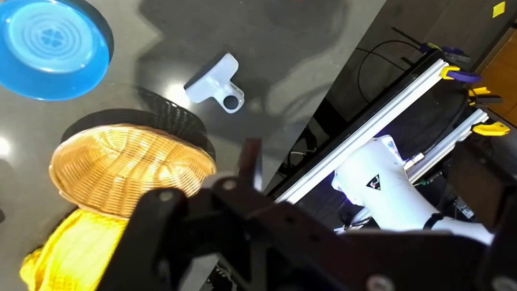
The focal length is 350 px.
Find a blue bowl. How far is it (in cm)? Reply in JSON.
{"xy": [47, 48], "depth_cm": 41.3}
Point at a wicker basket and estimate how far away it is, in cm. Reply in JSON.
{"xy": [129, 165], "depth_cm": 54.6}
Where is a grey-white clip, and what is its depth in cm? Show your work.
Position in the image: (216, 84)
Opposite edges: (204, 67), (235, 111)
Size in pixels = sqrt((235 - 204)**2 + (111 - 67)**2) = 54 px
Real size ~ 7.9 cm
Distance from the camera = focal length * real size / size in pixels = 350 * 7.9 / 54 = 51.2 cm
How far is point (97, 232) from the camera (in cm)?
57.2
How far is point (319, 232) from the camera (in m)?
0.087
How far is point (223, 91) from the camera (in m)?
0.513
